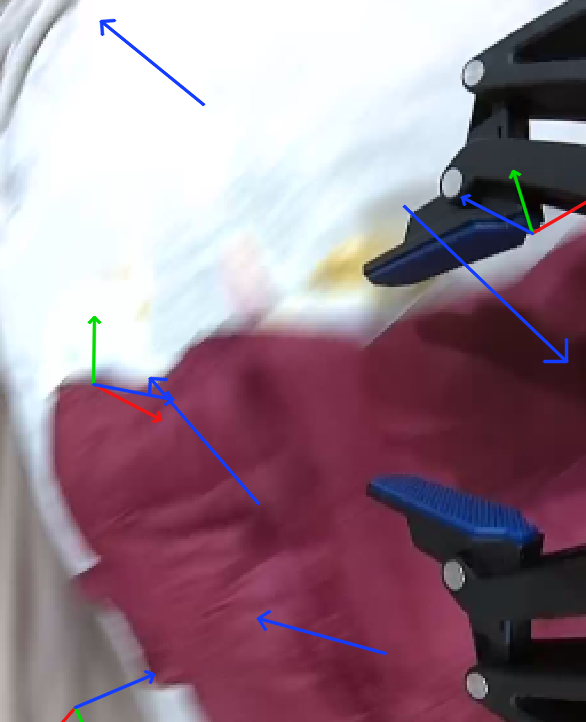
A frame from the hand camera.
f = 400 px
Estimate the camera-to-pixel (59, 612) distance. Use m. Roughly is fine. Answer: 0.33
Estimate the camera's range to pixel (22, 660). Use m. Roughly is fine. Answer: 0.26
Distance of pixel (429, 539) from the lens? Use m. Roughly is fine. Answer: 0.08
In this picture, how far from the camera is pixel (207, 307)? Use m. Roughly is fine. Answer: 0.20
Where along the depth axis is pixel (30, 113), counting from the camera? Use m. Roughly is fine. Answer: 0.24
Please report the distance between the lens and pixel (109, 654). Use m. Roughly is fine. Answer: 0.36
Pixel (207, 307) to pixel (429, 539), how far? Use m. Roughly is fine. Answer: 0.15
